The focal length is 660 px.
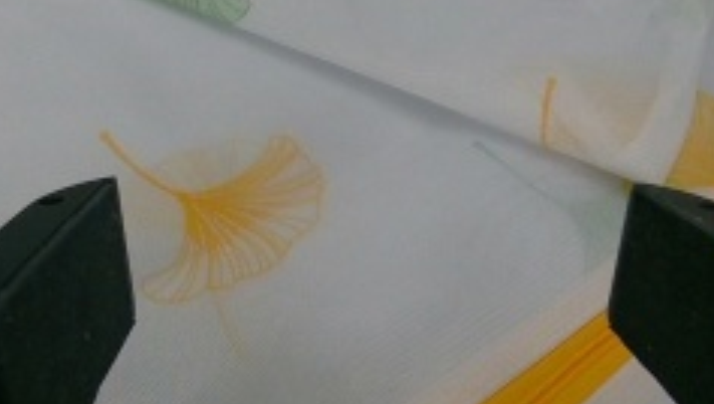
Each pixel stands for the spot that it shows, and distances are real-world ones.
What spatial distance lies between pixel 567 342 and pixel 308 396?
0.197ft

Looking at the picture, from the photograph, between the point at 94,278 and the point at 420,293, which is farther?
the point at 420,293

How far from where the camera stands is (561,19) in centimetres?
21.3

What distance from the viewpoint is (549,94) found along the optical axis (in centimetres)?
19.4

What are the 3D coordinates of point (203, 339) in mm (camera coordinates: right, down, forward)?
(-33, 30, 140)

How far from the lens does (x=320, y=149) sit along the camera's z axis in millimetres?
174

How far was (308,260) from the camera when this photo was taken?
6.07 inches

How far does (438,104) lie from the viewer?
0.616 ft

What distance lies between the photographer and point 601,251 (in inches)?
6.45

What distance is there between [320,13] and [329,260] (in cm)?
8.8

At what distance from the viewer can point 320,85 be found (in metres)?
0.188

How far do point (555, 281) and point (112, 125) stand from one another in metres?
0.120

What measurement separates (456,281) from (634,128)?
76 mm

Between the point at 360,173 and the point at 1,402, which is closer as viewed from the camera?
the point at 1,402

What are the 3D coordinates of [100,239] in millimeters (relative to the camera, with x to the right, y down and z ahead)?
(-37, 5, 93)

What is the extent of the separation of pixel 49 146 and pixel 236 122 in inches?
1.91

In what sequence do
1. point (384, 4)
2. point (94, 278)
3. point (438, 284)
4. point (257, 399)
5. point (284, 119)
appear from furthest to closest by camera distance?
1. point (384, 4)
2. point (284, 119)
3. point (438, 284)
4. point (257, 399)
5. point (94, 278)

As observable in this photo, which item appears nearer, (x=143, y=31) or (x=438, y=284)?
(x=438, y=284)

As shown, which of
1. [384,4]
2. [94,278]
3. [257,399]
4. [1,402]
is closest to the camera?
[1,402]

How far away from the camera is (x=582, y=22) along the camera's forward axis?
21.4cm

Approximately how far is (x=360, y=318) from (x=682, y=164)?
4.00 inches

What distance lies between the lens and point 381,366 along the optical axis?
0.461 feet

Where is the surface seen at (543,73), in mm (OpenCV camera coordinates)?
(55, -38, 198)
